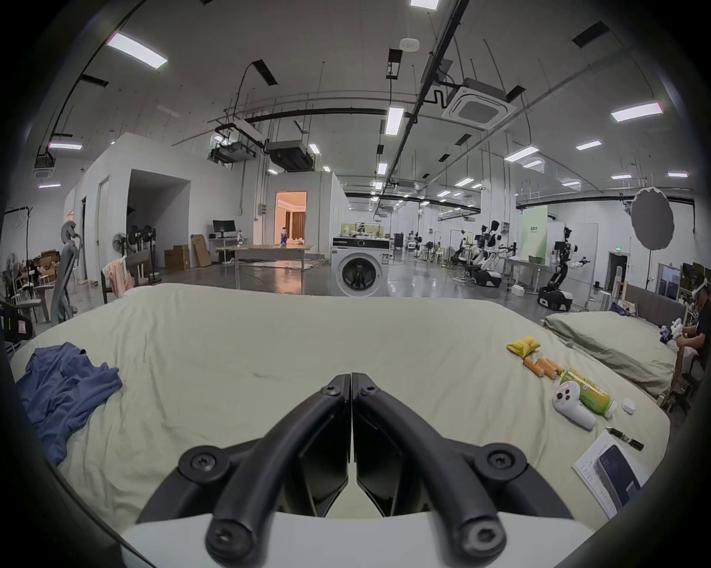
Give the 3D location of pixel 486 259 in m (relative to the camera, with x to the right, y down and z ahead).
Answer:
(3.153, -0.607, 4.439)

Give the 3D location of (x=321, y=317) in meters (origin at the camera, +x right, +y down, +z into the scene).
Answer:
(-0.121, 0.115, 0.722)

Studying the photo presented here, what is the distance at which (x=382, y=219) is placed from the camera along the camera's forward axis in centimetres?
781.8

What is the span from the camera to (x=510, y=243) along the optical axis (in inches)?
227.07

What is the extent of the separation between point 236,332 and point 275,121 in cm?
765.9

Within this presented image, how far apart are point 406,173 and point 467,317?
864.1 cm

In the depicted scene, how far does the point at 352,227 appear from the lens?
7.640 metres

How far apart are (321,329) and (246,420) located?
1.239ft

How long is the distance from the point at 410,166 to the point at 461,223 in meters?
3.186

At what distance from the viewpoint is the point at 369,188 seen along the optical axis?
26.216 feet

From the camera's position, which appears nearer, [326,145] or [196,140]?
[196,140]

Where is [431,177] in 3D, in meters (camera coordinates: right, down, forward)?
(3.232, -4.540, 7.830)

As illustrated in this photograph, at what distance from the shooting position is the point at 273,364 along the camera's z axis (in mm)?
425

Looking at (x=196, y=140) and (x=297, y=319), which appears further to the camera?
(x=196, y=140)

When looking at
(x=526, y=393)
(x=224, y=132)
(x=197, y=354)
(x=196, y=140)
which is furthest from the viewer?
(x=196, y=140)

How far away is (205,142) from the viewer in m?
4.891

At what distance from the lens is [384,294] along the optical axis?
2204mm

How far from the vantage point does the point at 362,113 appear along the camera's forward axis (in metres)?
3.679

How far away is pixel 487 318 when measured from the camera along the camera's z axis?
77.1 centimetres

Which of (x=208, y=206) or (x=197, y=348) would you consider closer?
(x=197, y=348)

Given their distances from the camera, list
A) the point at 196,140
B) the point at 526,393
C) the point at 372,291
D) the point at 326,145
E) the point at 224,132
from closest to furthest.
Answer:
the point at 526,393 < the point at 372,291 < the point at 224,132 < the point at 196,140 < the point at 326,145

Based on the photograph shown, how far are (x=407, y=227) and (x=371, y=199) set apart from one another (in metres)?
1.793

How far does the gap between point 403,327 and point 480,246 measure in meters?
5.936
